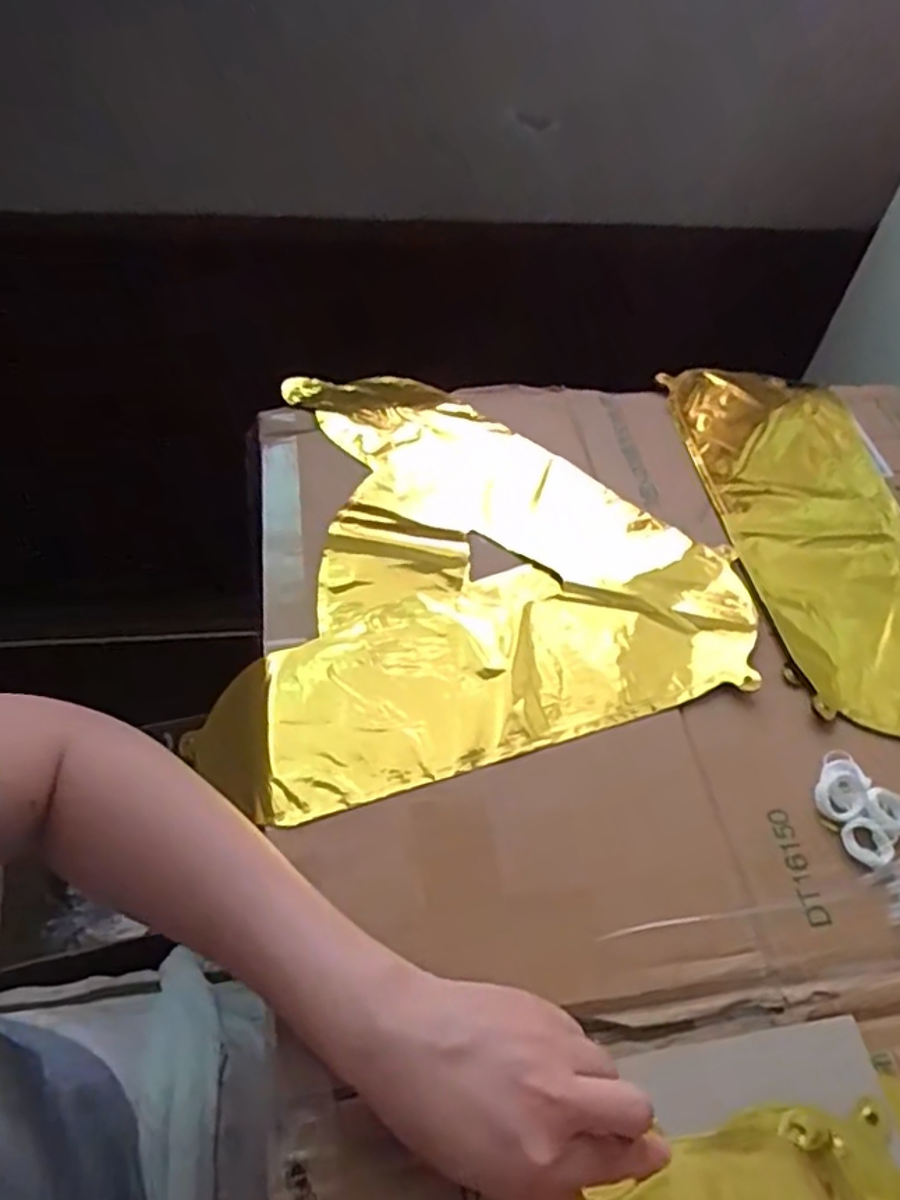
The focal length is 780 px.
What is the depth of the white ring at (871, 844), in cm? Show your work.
Endpoints: (847, 822), (885, 866)
Actual size: about 3.2 cm
Size in the image = sqrt((885 - 847)^2 + (866 - 822)^2) = 58 px
Depth = focal length * actual size / size in the image = 780 * 3.2 / 58 = 43.0 cm
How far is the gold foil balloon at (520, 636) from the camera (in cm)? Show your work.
Endpoints: (230, 686), (759, 686)
Actual size: about 37.0 cm
Size in the image = 759 - 230 = 529 px
Depth = focal length * actual size / size in the image = 780 * 37.0 / 529 = 54.6 cm
